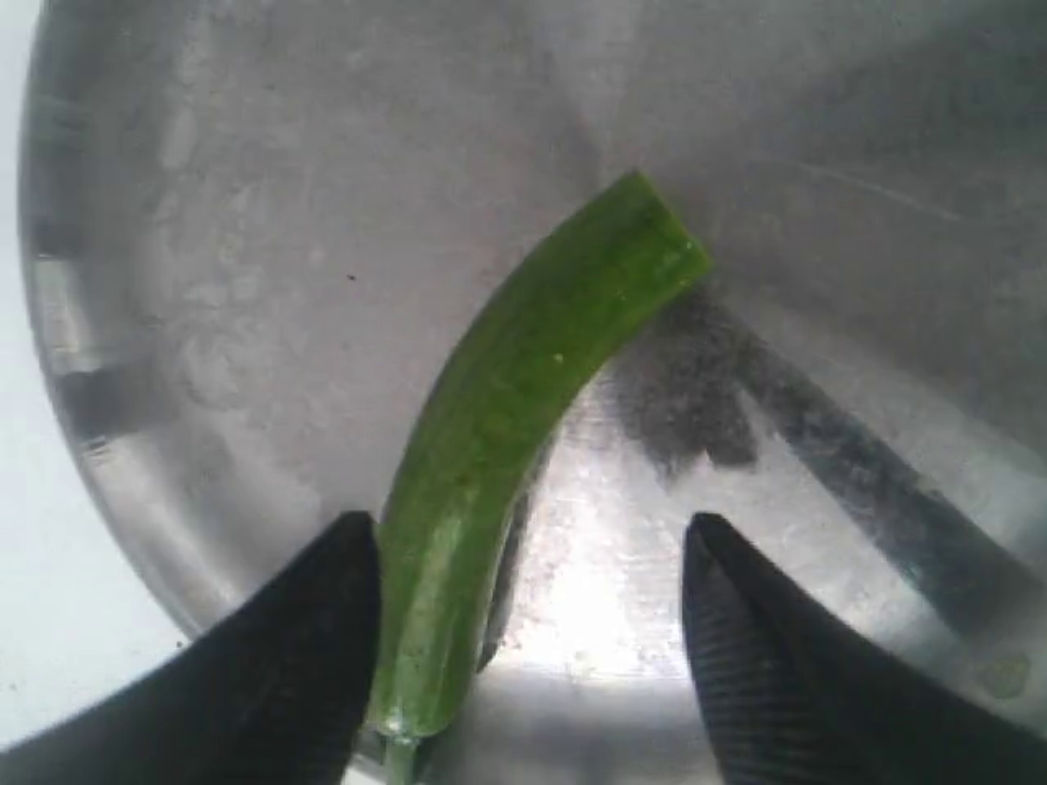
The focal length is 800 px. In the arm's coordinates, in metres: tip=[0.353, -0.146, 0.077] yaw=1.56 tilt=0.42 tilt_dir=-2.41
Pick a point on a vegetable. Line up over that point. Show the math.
Vegetable: pixel (619, 257)
Spot straight below the gripper: (605, 488)
Gap right in the image ≈ 0.007 m
Gap up in the image ≈ 0.049 m
Image right, in the arm's axes = (cos(yaw), sin(yaw)) = (cos(1.56), sin(1.56)) = (0.011, 1.000)
Image up, in the arm's axes = (-sin(yaw), cos(yaw)) = (-1.000, 0.011)
Move = gap right · image right + gap up · image up = 0.007 · (0.011, 1.000) + 0.049 · (-1.000, 0.011) = (-0.049, 0.008) m
New position = tip + move = (0.353, -0.146) + (-0.049, 0.008) = (0.304, -0.138) m
Distance to move = √((-0.049)² + 0.008²) = 0.050 m
Already lined up (within 0.02 m)? 0.050 ≥ 0.02, so no
